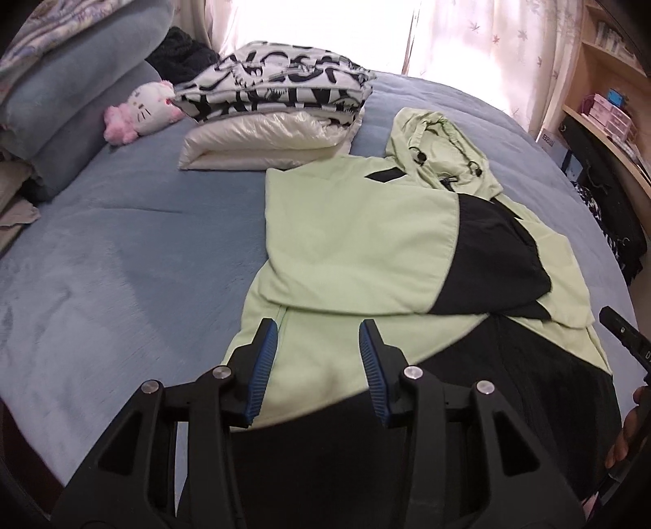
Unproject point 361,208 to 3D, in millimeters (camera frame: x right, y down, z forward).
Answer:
(52, -68, 326)

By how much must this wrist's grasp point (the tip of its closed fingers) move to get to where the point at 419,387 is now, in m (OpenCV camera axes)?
(0.031, 0.006, -0.062)

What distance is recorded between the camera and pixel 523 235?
316mm

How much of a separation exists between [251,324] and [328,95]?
1.042 feet

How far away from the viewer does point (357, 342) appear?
0.216 metres

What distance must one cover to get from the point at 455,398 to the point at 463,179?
17.47 inches

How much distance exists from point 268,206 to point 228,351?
18.0 centimetres

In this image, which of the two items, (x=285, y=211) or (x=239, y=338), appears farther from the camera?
(x=285, y=211)

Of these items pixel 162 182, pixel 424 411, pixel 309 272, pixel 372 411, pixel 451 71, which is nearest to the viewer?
pixel 424 411

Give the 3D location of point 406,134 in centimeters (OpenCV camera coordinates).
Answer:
(17.1, -25.4, 44.6)

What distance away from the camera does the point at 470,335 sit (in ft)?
0.737

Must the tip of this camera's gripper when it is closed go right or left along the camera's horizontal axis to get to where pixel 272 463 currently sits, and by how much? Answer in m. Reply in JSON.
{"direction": "left", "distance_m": 0.038}

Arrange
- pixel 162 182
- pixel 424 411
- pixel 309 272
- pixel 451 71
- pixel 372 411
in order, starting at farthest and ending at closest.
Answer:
pixel 451 71 > pixel 162 182 > pixel 309 272 > pixel 372 411 > pixel 424 411

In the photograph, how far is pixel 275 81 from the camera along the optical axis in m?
0.305

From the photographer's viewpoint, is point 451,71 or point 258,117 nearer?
point 258,117

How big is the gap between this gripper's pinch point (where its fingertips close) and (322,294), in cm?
10.3

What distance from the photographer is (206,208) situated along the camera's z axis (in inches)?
12.60

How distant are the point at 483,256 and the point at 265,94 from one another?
1.249 feet

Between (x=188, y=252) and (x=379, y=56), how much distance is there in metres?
1.480

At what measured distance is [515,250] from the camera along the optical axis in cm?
28.1

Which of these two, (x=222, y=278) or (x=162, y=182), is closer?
(x=222, y=278)

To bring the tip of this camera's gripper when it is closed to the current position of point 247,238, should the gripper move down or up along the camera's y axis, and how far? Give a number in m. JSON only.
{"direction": "up", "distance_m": 0.060}

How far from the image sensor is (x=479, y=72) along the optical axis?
0.942 metres

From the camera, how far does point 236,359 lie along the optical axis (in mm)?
86

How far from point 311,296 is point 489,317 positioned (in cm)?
20.5

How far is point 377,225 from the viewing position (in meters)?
0.309

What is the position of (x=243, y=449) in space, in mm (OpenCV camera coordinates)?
(-62, 149, 149)
